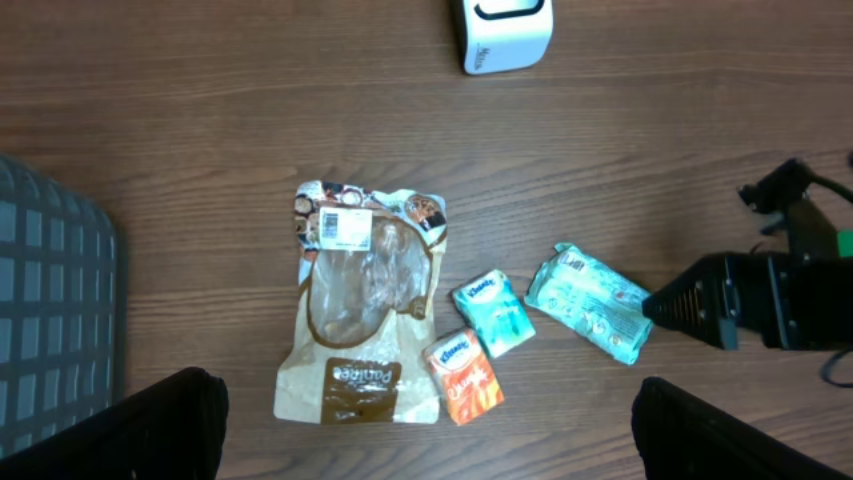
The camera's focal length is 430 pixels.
Counting only the direction the gripper points, the barcode label @ (344, 222) is ahead of the jaw tips by 31 cm.
The gripper's vertical error to the white barcode scanner @ (504, 27), expressed in its own frame, is 7 cm up.
Depth-wise, along the approach, the white barcode scanner @ (504, 27) lies in front of the fingers by 40 cm.
In this image, the white barcode scanner @ (504, 27) sits on the gripper's right.
The z-distance from the camera to the grey gridded basket @ (60, 320) is 30 cm.
